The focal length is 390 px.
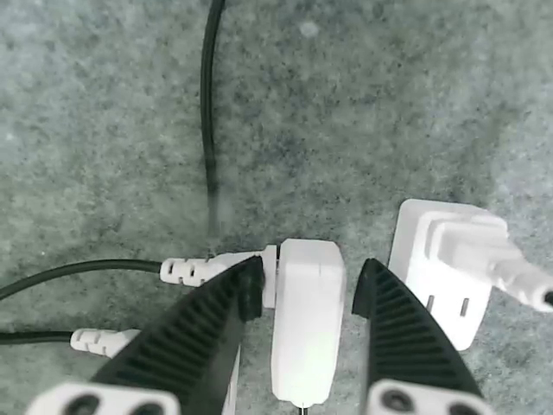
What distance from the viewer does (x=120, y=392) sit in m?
0.073

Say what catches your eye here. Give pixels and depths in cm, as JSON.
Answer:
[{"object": "side plug", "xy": [194, 271], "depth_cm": 13.3}, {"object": "seated plug", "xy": [462, 236], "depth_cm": 11.1}]

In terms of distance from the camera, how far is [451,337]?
131mm

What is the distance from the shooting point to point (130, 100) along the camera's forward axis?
4.76 inches

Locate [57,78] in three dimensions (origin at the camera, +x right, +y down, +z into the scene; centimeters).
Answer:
(-6.4, -3.7, 11.8)

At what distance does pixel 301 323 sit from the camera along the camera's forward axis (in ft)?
0.417

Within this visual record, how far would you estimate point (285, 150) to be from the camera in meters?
0.128

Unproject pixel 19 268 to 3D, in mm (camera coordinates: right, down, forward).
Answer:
(-88, 23, 137)

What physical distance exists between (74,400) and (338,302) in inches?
3.11

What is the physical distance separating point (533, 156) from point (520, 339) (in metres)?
0.074

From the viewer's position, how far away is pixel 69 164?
0.415 ft

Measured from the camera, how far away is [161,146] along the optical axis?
0.413 feet

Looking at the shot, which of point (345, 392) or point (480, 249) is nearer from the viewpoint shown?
point (480, 249)

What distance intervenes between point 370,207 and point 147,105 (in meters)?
0.080

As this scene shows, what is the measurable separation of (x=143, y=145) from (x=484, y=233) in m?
0.105

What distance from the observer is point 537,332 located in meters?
0.155

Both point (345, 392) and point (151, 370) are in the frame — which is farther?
point (345, 392)

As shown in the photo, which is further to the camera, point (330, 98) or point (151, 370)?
point (330, 98)
